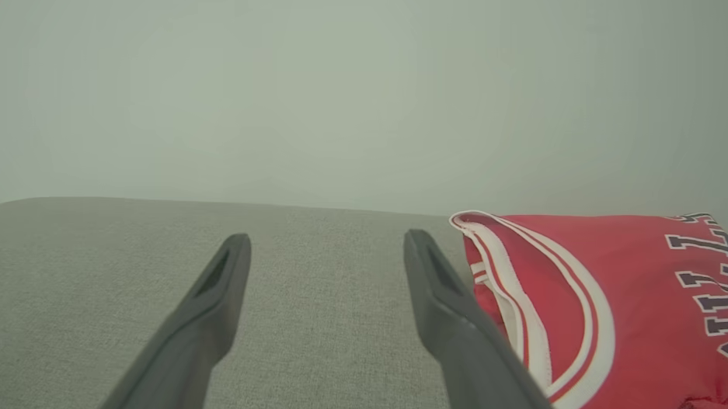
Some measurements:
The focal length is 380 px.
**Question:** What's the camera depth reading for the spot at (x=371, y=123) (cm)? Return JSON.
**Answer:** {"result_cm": 66}

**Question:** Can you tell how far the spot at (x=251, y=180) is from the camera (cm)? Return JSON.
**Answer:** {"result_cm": 73}

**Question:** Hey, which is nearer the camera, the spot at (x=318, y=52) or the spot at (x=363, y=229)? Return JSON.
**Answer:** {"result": "spot at (x=363, y=229)"}

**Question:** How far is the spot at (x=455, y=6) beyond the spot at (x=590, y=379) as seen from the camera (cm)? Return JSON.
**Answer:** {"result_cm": 35}

